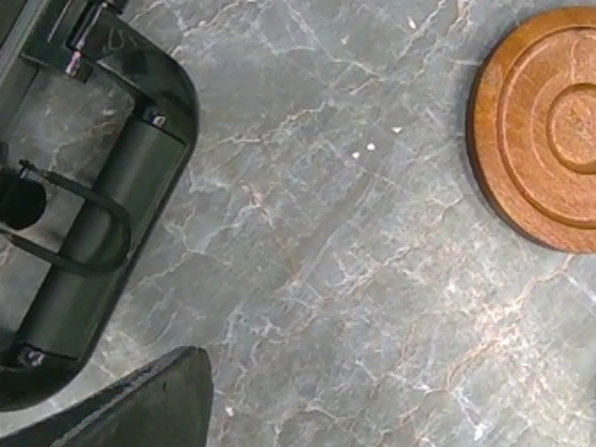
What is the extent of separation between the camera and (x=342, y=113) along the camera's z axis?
0.322m

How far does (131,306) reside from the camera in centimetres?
30.9

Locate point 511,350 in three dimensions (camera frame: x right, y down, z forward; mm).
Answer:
(95, 56, 326)

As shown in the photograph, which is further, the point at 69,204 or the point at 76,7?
the point at 69,204

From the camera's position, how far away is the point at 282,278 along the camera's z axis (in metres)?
0.316

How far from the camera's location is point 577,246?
32.1 cm

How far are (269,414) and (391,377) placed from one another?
52 millimetres

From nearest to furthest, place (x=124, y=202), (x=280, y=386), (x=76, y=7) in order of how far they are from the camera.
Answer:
(x=76, y=7) → (x=124, y=202) → (x=280, y=386)

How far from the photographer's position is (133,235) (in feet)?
0.962

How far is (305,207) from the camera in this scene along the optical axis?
31.8cm

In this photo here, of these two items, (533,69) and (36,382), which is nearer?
(36,382)

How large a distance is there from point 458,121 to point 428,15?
0.154 feet

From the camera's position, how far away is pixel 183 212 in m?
0.313

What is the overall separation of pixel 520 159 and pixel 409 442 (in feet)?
0.429

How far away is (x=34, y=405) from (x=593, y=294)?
0.773ft

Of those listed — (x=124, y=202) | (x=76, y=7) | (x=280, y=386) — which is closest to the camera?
(x=76, y=7)

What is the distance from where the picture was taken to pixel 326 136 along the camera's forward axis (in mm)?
320

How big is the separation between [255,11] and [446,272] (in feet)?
0.435

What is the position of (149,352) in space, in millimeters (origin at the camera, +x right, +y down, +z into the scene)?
(-56, 51, 309)

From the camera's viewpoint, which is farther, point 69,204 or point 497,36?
point 497,36

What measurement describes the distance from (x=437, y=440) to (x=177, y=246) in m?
0.135

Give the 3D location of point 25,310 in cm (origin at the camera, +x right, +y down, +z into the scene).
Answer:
(-9.9, 3.3, 30.4)

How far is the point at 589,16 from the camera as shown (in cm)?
32.5
